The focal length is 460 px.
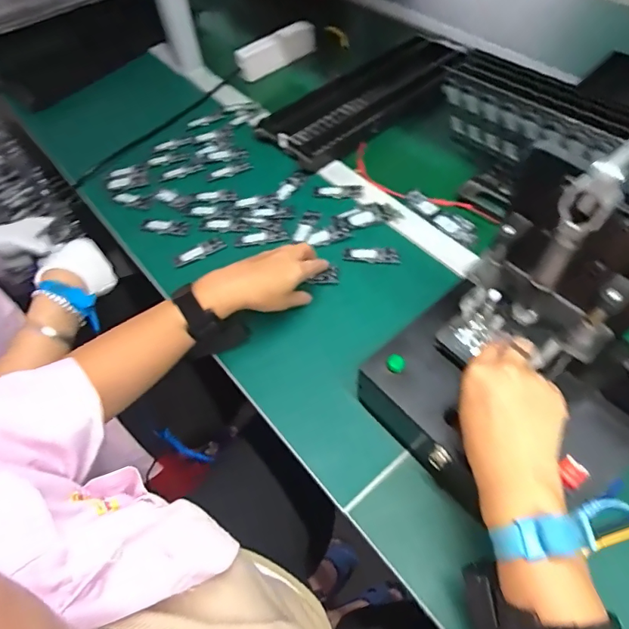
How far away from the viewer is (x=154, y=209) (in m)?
0.704

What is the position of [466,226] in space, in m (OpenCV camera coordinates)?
(0.215, -0.125, 0.651)

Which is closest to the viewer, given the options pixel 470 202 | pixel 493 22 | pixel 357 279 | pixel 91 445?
pixel 91 445

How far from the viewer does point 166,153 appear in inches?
31.00

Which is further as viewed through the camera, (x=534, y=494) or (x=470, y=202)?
(x=470, y=202)

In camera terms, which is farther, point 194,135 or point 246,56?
point 246,56

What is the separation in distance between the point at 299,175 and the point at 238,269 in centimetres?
27.7

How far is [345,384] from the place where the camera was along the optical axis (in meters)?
0.575

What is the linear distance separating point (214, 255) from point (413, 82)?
474 millimetres

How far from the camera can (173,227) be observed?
2.224 ft

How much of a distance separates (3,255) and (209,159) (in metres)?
0.345

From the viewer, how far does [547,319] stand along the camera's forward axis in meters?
0.363

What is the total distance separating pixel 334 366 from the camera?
576 mm

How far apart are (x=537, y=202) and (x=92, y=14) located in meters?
1.079

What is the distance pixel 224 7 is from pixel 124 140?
63.5 centimetres

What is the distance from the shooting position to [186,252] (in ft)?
2.131

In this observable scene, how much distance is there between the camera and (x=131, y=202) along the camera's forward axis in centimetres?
71.8

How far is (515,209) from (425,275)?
0.225 metres

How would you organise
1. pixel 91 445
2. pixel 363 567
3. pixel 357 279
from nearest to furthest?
pixel 91 445 < pixel 357 279 < pixel 363 567

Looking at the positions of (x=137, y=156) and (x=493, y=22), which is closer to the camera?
(x=137, y=156)

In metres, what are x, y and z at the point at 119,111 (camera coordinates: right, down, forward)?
(-0.369, -0.383, 0.869)

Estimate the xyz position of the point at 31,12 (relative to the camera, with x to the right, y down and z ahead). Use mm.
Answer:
(-567, -605, 922)

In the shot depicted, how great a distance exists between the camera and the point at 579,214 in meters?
0.275
